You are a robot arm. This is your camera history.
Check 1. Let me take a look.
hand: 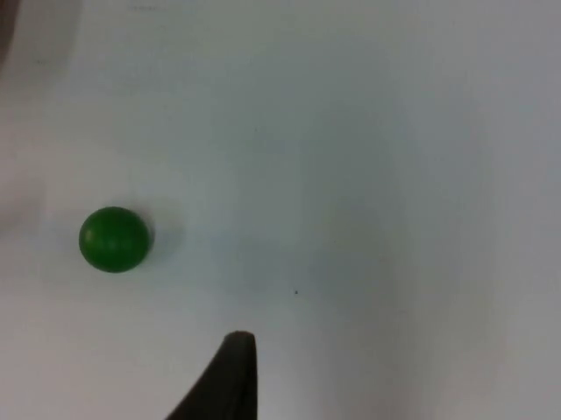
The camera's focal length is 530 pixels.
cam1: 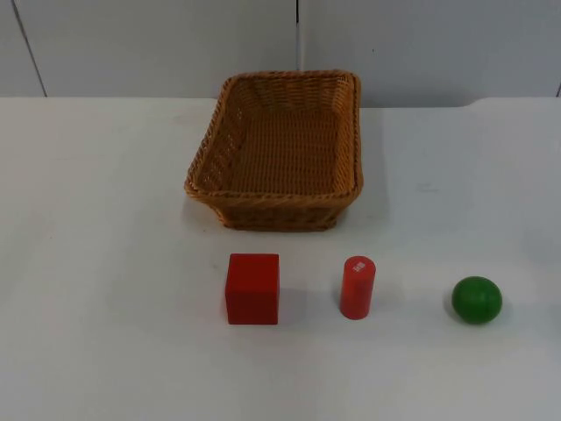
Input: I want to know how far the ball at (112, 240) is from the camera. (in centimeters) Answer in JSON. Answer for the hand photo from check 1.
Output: {"value_cm": 34.5}
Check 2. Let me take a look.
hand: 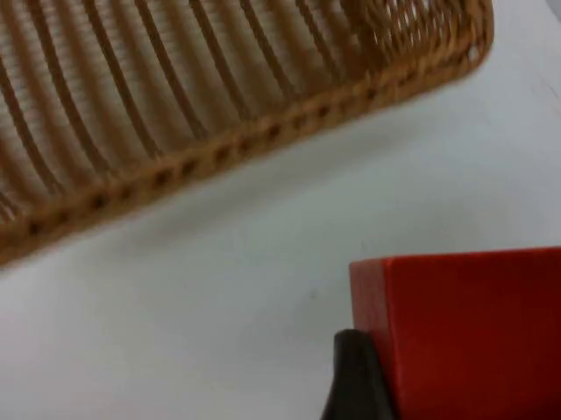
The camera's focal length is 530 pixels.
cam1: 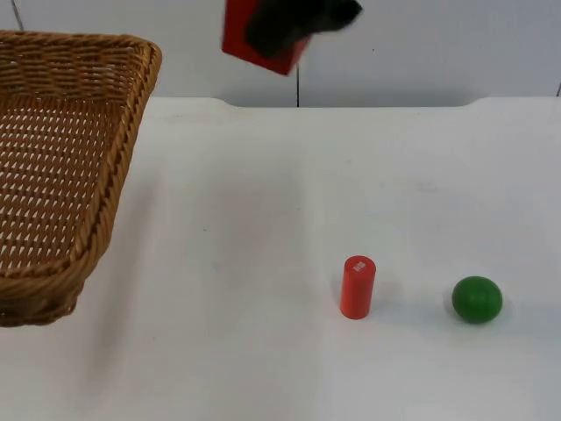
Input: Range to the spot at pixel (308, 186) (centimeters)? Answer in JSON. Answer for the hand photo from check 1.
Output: {"value_cm": 38.7}
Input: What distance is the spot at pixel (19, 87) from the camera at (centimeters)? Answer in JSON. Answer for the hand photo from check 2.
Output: {"value_cm": 42.9}
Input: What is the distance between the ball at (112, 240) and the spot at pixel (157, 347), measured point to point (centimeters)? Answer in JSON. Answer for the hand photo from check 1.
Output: {"value_cm": 7.9}
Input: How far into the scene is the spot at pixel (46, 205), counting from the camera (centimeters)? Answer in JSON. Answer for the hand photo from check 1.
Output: {"value_cm": 39.0}
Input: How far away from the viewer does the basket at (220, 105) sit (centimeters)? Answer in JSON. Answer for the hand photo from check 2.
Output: {"value_cm": 44.3}
